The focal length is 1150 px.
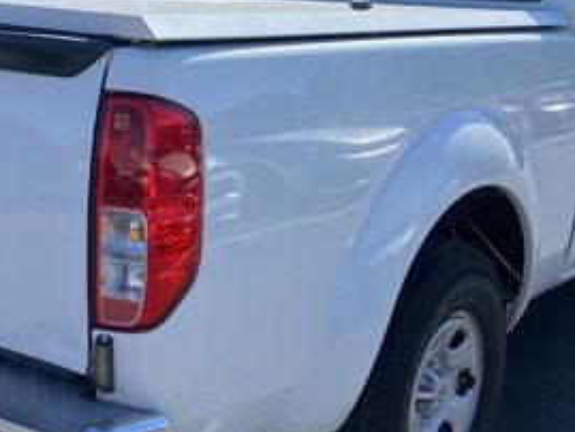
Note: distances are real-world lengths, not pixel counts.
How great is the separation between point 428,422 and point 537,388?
1.39m

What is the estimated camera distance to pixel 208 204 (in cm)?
227

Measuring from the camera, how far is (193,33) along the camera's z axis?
2.28 metres

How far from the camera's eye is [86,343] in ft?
7.55

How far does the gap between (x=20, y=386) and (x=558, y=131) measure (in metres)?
2.07

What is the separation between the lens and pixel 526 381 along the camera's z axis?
15.3 ft

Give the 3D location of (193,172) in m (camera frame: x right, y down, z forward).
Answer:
(-0.18, -0.09, 2.24)

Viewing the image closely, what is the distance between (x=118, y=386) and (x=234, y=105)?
0.61m

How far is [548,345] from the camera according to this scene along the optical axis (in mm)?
5111

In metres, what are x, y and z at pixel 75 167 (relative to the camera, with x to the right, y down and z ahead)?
(-0.41, -0.09, 2.23)

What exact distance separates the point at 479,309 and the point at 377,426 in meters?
0.59

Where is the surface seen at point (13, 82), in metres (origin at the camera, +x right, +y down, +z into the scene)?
(-0.56, -0.27, 2.31)

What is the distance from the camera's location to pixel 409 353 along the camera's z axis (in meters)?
2.99

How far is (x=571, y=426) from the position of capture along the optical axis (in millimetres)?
4254

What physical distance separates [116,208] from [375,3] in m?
2.14

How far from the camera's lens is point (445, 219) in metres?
3.29

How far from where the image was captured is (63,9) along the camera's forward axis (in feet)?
7.38

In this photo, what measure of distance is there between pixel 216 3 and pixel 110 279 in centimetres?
142
